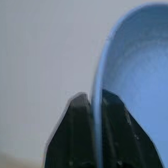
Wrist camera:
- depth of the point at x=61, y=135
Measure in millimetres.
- Its depth is about 67 mm.
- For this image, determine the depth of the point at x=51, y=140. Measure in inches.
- The depth is 2.6 in.
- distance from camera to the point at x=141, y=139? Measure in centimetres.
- Close to 6.8 cm.
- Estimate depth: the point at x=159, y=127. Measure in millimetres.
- Somewhere near 129 mm.
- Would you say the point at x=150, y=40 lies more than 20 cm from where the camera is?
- No.
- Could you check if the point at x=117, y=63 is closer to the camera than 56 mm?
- No.
